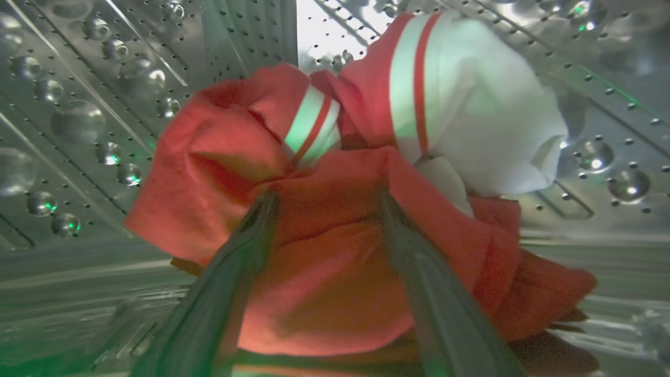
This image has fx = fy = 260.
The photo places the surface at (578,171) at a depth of 21.8 cm.
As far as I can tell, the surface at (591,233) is 21.7 cm from the camera.
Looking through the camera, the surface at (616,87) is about 19.5 cm away.
